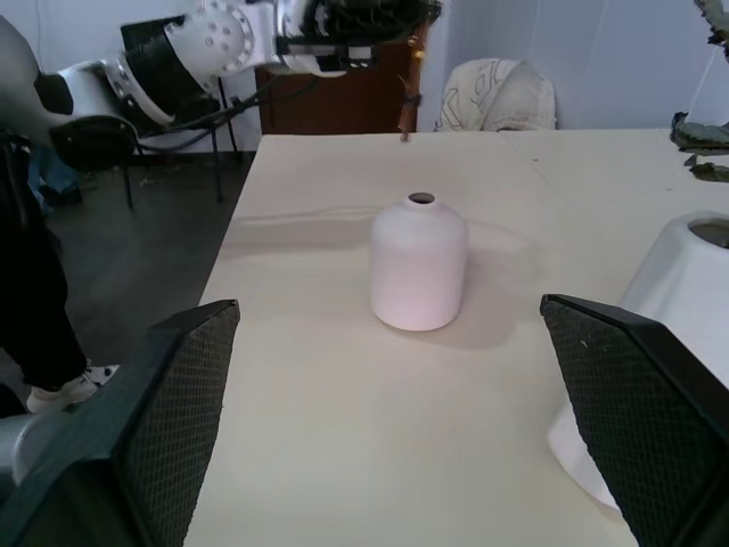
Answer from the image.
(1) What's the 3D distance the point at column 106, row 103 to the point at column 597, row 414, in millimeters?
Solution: 391
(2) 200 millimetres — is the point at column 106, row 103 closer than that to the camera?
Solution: No.
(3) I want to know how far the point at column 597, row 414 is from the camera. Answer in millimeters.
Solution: 81
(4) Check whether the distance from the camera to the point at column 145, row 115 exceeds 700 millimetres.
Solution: No.
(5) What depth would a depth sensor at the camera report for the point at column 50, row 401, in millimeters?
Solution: 1055
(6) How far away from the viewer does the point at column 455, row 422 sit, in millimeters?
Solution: 281
